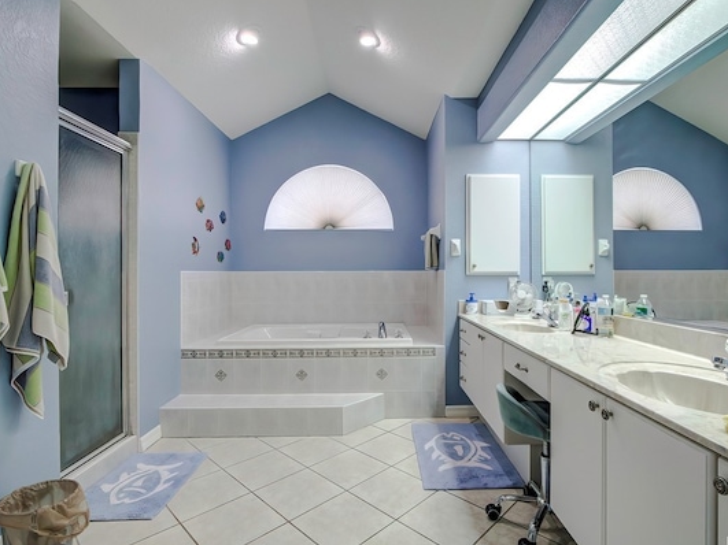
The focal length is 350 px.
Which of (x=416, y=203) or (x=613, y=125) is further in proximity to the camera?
(x=416, y=203)

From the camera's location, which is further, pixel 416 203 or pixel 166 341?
pixel 416 203

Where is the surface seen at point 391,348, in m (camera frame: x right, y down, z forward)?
(0.24, 0.64, 2.99)

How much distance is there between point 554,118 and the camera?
2.41m

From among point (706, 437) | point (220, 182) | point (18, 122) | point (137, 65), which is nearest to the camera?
point (706, 437)

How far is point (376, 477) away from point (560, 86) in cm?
257

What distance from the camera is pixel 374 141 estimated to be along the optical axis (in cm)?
406

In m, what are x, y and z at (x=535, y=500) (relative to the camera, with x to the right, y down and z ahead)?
(0.88, 1.17, 1.76)

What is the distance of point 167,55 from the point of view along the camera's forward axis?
2605 mm

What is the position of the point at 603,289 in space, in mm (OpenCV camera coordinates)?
(1343, 95, 1877)

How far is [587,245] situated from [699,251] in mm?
1021

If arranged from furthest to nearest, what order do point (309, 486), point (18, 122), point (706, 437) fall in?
point (309, 486)
point (18, 122)
point (706, 437)

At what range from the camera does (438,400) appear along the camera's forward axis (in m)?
2.98

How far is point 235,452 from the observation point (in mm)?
2511

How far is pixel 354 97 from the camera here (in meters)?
3.87

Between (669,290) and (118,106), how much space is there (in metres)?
3.63

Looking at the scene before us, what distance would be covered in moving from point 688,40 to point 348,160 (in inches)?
123

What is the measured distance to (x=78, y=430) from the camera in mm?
2176

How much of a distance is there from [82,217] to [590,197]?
124 inches

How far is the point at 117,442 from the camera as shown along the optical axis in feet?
7.91

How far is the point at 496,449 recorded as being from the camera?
2.35m

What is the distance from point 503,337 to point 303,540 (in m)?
1.39

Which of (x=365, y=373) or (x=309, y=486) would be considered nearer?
(x=309, y=486)
